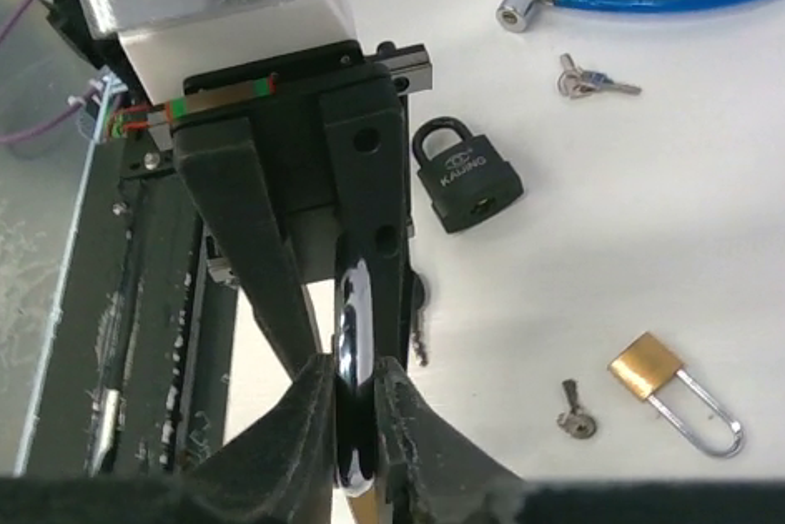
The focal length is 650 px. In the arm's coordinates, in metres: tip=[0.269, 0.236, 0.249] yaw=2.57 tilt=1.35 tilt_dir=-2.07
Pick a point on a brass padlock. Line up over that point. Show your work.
Brass padlock: pixel (646, 366)
Spot straight below the gripper: (355, 373)
Error right in the picture ≈ 0.083 m
Error up in the picture ≈ 0.069 m
Picture right, in the arm's axes = (cos(yaw), sin(yaw)) = (cos(2.57), sin(2.57)) = (-0.841, 0.541)
Picture up, in the arm's axes = (-sin(yaw), cos(yaw)) = (-0.541, -0.841)
Move = error right × picture right + error up × picture up = 0.083 × (-0.841, 0.541) + 0.069 × (-0.541, -0.841) = (-0.107, -0.013) m
Target = tip + move = (0.269, 0.236) + (-0.107, -0.013) = (0.162, 0.223) m
Distance to move = √((-0.107)² + (-0.013)²) = 0.108 m
Lined up to begin with (within 0.02 m)? 0.108 ≥ 0.02, so no
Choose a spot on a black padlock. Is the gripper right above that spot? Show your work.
Black padlock: pixel (469, 180)
Spot straight below the gripper: (355, 373)
Error right in the picture ≈ 0.002 m
Error up in the picture ≈ 0.197 m
Picture right, in the arm's axes = (cos(yaw), sin(yaw)) = (cos(2.57), sin(2.57)) = (-0.841, 0.541)
Picture up, in the arm's axes = (-sin(yaw), cos(yaw)) = (-0.541, -0.841)
Move = error right × picture right + error up × picture up = 0.002 × (-0.841, 0.541) + 0.197 × (-0.541, -0.841) = (-0.108, -0.165) m
Target = tip + move = (0.269, 0.236) + (-0.108, -0.165) = (0.161, 0.071) m
Distance to move = √((-0.108)² + (-0.165)²) = 0.197 m
Lined up (within 0.02 m)? 0.197 ≥ 0.02, so no
